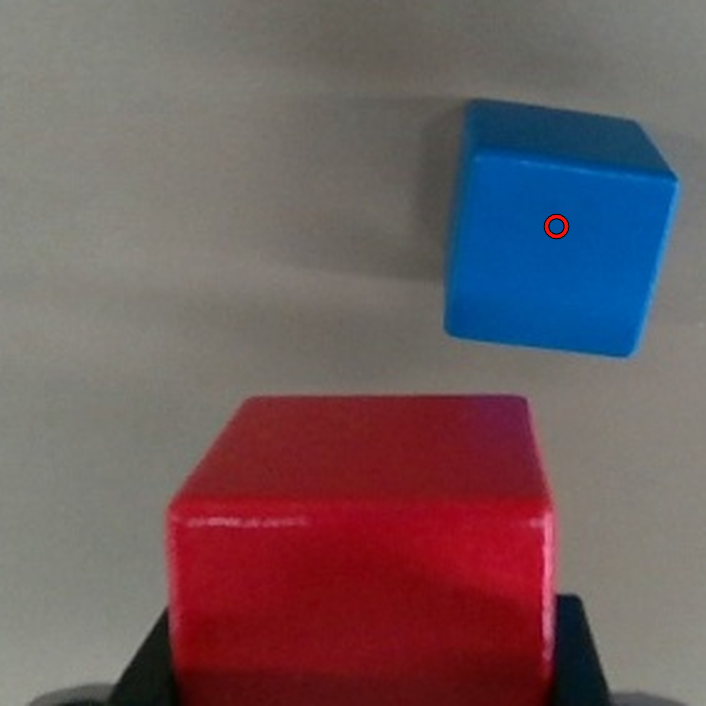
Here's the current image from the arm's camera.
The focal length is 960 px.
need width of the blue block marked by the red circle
5.1 cm.
